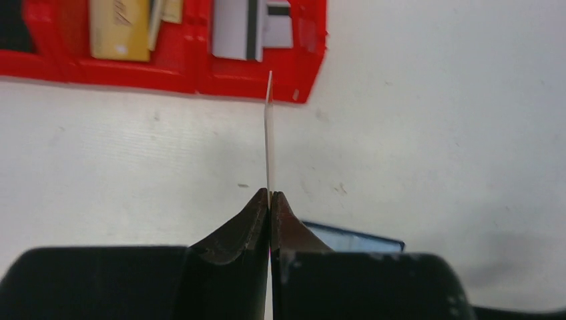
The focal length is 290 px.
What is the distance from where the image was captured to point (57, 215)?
0.31 meters

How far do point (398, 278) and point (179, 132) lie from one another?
0.33 metres

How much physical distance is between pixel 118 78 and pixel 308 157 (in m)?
0.22

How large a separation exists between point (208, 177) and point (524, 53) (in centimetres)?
48.6

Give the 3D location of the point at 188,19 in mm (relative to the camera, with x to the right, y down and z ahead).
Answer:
(-81, -127, 252)

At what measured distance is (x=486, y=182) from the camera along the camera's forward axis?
0.42 meters

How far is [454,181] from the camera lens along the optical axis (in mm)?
410

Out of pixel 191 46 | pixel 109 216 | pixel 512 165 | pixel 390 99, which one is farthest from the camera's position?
pixel 512 165

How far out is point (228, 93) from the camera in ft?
1.01

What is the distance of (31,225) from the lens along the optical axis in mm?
303

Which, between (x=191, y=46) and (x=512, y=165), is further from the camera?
(x=512, y=165)

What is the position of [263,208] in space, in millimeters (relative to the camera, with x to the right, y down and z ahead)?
(-7, 17, 113)

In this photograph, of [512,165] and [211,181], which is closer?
[211,181]

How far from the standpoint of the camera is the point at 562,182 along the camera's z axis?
0.45 m

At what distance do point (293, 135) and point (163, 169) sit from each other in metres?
0.16

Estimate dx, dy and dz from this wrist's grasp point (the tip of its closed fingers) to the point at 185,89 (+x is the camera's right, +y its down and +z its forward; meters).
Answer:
(-0.094, -0.094, 0.149)

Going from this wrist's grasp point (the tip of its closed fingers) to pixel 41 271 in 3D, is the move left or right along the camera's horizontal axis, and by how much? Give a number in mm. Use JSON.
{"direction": "left", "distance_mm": 21}

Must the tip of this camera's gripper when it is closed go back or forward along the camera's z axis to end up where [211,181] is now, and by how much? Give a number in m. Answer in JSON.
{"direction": "forward", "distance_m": 0.190}

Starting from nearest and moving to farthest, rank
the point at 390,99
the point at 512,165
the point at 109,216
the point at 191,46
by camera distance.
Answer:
the point at 191,46 → the point at 109,216 → the point at 390,99 → the point at 512,165

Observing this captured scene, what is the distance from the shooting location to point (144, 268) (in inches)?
1.23

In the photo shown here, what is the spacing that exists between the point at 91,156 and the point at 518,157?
57.8 centimetres

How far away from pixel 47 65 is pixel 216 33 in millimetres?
162

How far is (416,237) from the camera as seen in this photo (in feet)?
1.32

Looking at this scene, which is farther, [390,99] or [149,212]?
[390,99]

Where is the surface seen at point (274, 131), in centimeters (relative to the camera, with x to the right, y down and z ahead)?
(-0.8, -3.9, 35.1)

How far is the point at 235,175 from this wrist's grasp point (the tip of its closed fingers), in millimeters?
202

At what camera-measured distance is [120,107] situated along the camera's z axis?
314mm
